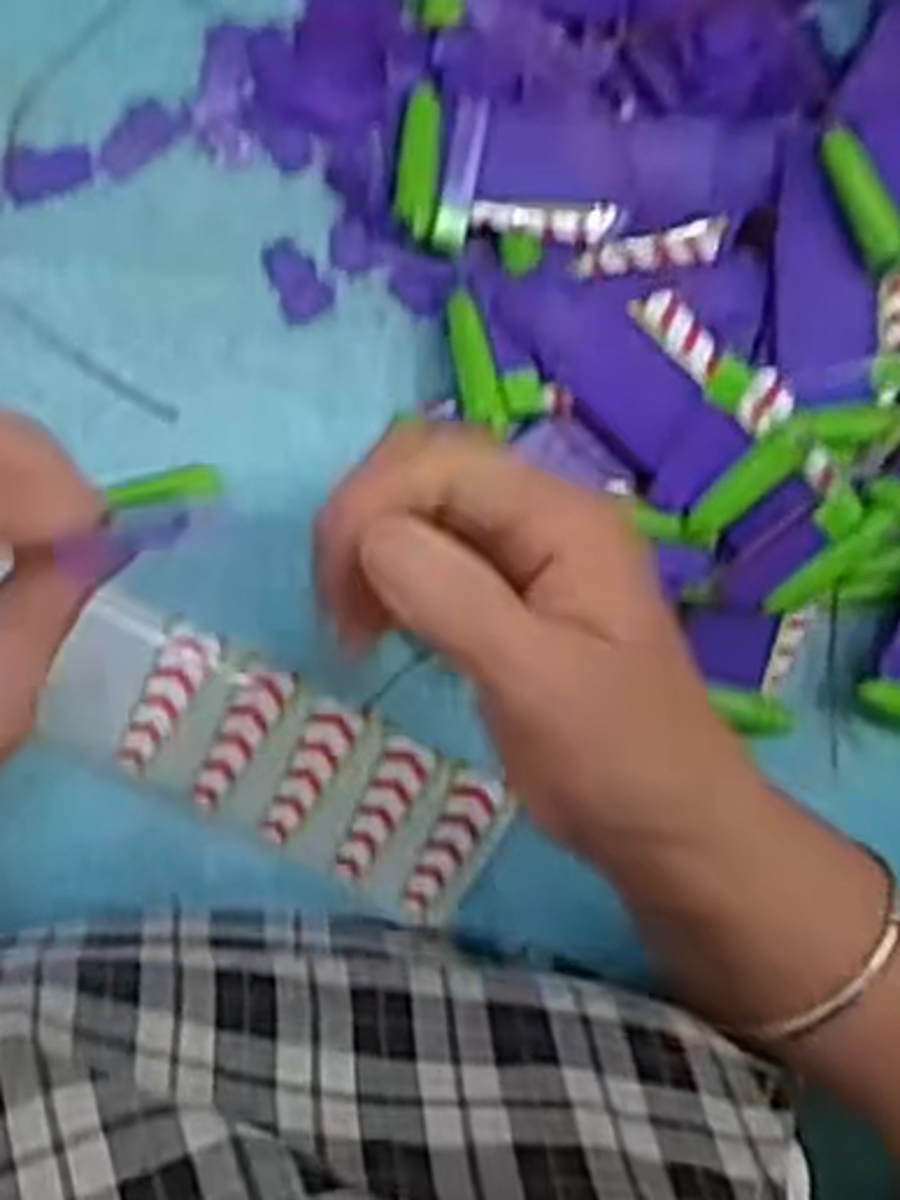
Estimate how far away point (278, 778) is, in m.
0.475
